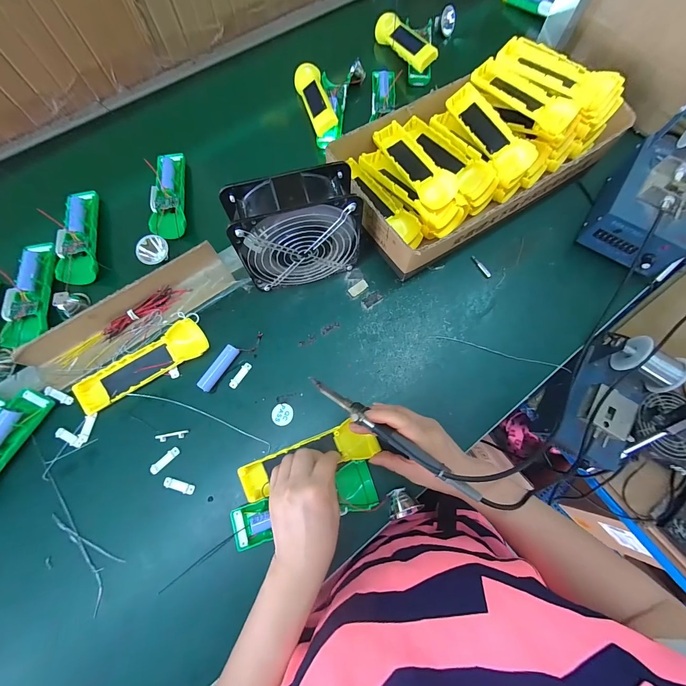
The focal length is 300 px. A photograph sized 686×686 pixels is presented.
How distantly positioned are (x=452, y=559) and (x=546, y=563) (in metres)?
0.140

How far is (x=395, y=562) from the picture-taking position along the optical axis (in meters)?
0.287

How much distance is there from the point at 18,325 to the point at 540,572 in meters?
0.706

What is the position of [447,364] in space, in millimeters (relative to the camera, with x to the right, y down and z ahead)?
(146, 29, 421)

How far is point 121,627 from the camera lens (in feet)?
1.134

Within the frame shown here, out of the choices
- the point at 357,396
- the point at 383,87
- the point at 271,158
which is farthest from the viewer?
the point at 271,158

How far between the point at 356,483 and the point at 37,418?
1.339 feet

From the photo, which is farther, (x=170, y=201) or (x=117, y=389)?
(x=170, y=201)

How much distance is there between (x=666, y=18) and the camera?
468 millimetres

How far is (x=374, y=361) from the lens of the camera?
41.9 centimetres

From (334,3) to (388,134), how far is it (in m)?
0.556

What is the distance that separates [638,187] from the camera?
423mm

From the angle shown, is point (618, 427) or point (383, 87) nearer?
point (618, 427)

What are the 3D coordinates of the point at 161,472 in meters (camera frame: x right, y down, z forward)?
(-0.222, 0.158, 0.377)

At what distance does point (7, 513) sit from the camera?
1.202ft

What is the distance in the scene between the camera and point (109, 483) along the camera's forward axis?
380 millimetres

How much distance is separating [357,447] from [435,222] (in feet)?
1.022

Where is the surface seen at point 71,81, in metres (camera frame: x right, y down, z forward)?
(-0.487, -0.471, 0.547)

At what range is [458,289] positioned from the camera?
1.485ft

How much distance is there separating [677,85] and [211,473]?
93.9cm

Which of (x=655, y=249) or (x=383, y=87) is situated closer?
(x=655, y=249)

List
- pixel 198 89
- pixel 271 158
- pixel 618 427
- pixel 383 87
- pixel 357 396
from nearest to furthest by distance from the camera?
pixel 357 396, pixel 618 427, pixel 383 87, pixel 198 89, pixel 271 158

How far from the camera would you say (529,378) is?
0.424 metres
